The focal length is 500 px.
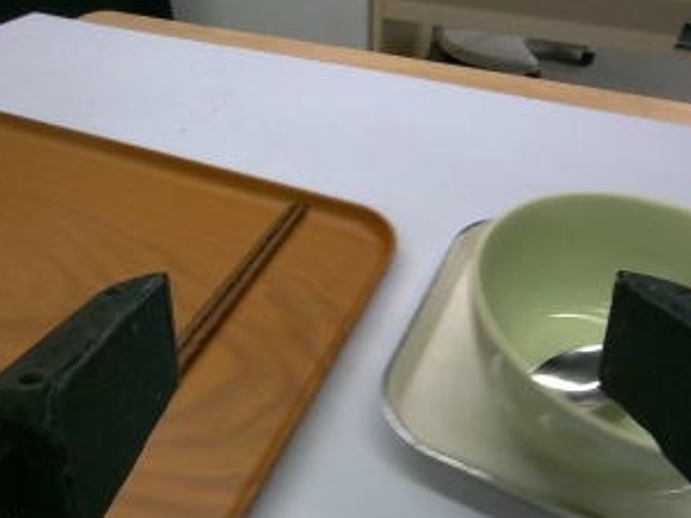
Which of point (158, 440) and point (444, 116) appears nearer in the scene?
point (158, 440)

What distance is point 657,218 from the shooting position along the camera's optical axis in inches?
8.25

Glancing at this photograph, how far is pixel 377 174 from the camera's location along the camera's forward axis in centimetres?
34.8

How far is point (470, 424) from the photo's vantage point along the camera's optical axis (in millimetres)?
207

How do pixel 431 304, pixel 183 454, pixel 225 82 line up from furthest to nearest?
pixel 225 82 > pixel 431 304 > pixel 183 454

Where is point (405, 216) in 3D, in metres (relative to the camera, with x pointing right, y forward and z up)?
(0.037, 0.313, 0.027)

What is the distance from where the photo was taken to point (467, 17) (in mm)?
1359

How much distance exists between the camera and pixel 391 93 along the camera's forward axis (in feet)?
1.437

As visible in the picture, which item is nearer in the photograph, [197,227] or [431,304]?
[431,304]

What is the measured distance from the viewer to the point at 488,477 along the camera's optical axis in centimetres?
18.0

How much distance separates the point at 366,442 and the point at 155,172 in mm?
241

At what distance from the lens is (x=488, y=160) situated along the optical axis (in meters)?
0.358

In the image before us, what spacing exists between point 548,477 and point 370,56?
1.575 ft

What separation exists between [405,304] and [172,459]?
0.428 feet

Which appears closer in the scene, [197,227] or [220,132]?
[197,227]

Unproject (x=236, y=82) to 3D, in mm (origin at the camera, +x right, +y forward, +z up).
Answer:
(-100, 463, 163)

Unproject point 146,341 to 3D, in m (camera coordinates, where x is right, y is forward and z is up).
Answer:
(-0.033, 0.083, -0.014)

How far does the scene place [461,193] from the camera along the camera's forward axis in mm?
329

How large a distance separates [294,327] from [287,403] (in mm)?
42

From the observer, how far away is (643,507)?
0.591ft

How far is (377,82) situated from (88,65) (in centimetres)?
28.8

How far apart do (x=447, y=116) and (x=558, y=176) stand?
4.23 inches

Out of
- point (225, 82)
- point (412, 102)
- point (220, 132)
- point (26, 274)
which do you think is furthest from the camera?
point (225, 82)
